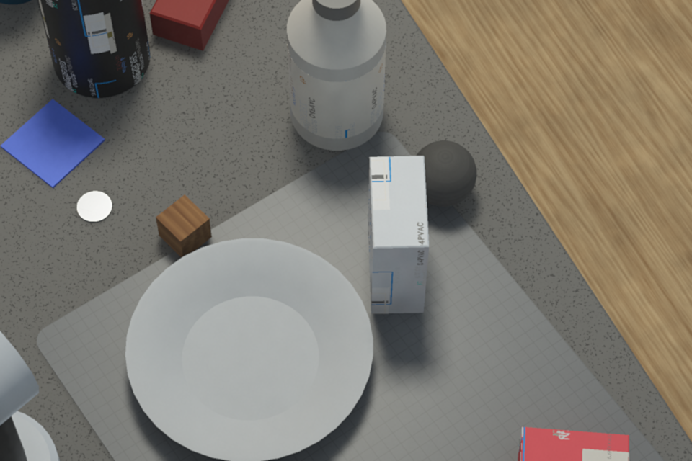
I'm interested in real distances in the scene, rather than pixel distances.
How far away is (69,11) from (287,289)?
0.727 ft

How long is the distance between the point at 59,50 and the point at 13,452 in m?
0.296

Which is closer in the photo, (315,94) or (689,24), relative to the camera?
(315,94)

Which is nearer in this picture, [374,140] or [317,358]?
[317,358]

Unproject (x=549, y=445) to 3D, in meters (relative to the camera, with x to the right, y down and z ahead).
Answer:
(0.121, 0.127, 1.105)

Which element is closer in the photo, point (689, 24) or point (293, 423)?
point (293, 423)

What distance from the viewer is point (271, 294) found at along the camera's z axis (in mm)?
1180

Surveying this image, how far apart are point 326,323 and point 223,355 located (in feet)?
0.219

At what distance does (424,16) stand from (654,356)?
530 millimetres

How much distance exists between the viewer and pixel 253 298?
3.870ft

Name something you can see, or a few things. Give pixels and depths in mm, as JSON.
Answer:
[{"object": "block", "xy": [184, 226], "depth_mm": 1182}, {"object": "plate", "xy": [249, 349], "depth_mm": 1162}]

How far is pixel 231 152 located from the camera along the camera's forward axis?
1.239 metres

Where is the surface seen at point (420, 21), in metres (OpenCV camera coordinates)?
(0.093, -0.259, 2.315)

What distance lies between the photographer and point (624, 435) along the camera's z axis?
43.63 inches

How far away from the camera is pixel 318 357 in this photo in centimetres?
116.0

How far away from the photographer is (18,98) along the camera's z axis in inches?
49.58

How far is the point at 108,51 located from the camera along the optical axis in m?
1.210

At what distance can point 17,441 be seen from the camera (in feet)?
3.466
